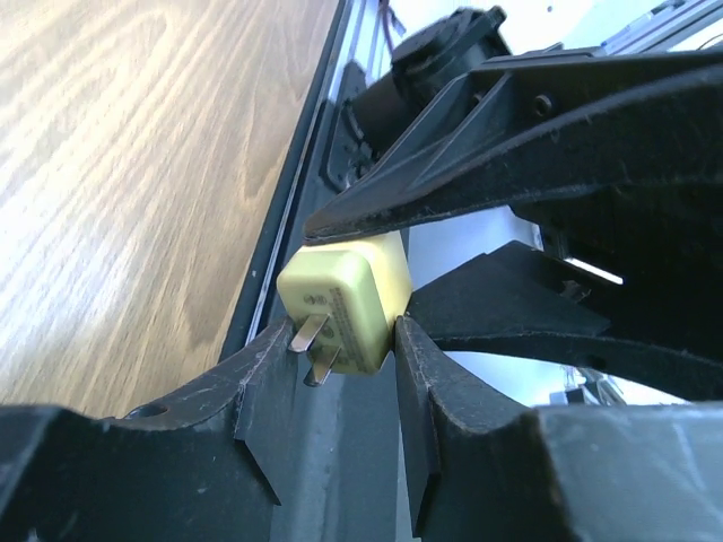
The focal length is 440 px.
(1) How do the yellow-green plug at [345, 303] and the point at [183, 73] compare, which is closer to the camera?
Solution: The yellow-green plug at [345, 303]
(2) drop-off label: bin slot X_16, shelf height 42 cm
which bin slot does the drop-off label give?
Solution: The label gives bin slot X_16.
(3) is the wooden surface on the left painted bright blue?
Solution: No, it's brown wood grain.
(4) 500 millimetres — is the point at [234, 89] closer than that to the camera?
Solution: Yep
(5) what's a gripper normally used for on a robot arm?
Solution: It's used to grasp, hold and move objects.
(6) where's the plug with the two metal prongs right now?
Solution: It's held between the black gripper fingers, next to the edge of the wooden tabletop.
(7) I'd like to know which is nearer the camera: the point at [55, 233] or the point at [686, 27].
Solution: The point at [55, 233]
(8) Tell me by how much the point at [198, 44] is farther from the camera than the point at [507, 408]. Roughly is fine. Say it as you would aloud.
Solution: Two hundred twenty-one millimetres
